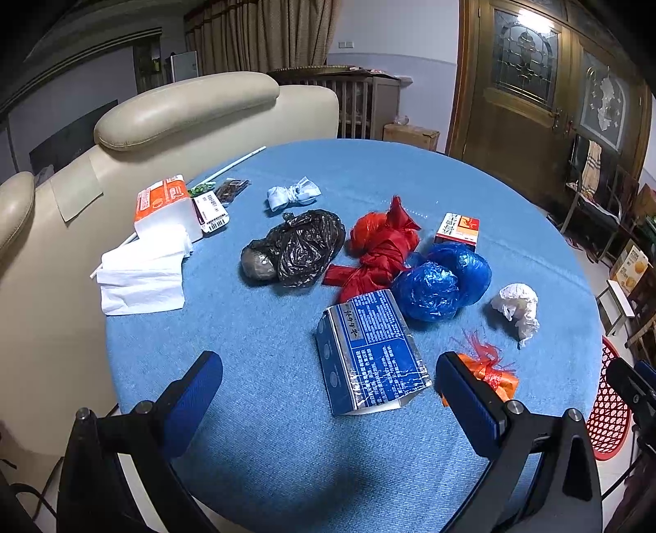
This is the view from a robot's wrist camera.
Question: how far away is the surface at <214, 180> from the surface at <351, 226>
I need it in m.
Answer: 0.352 meters

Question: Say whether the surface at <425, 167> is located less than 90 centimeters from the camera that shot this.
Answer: yes

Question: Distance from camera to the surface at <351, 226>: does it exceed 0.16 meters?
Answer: yes

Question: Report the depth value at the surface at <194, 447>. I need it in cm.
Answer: 14.3 centimeters

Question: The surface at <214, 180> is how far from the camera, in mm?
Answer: 487 millimeters

